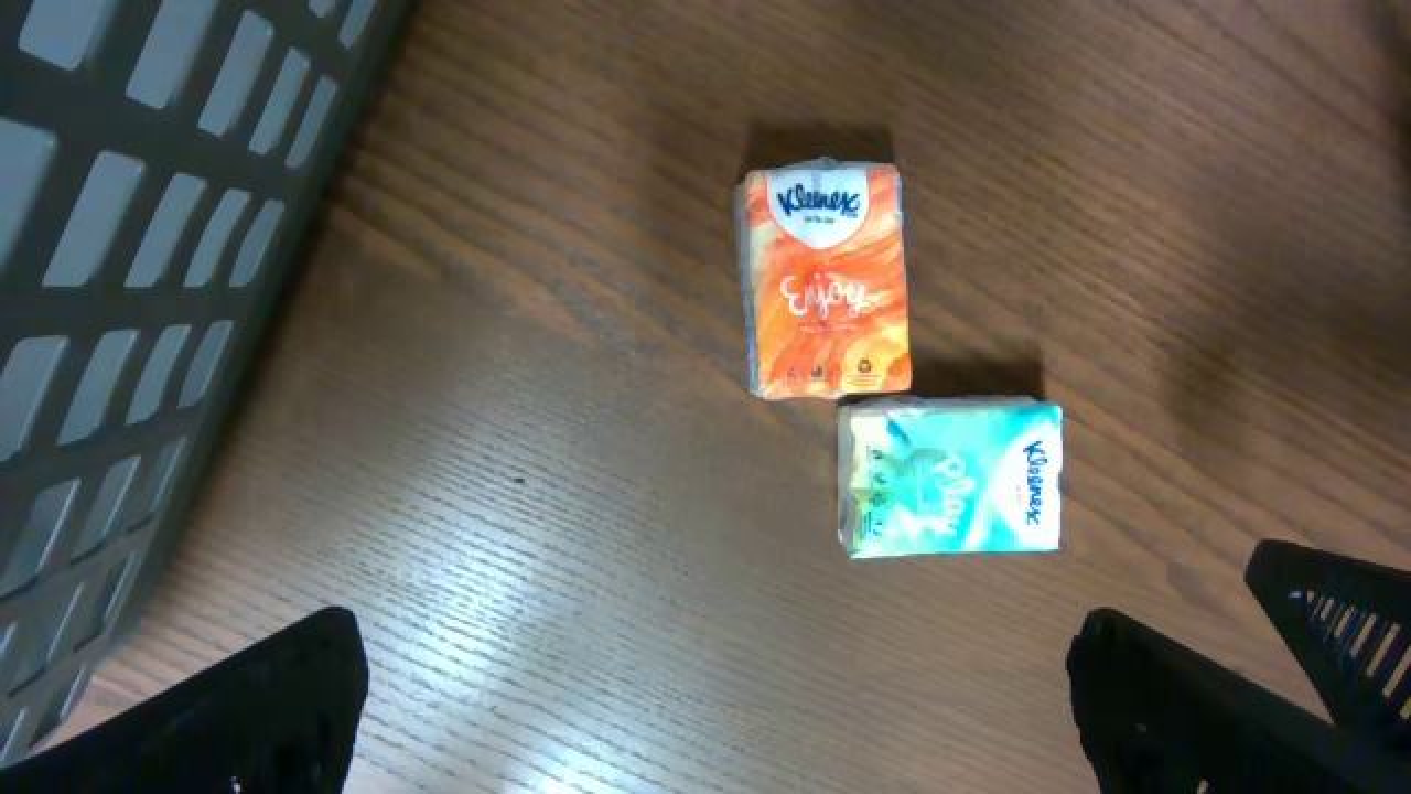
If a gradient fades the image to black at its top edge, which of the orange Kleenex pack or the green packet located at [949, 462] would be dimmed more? the orange Kleenex pack
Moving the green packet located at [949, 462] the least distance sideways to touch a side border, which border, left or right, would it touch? right
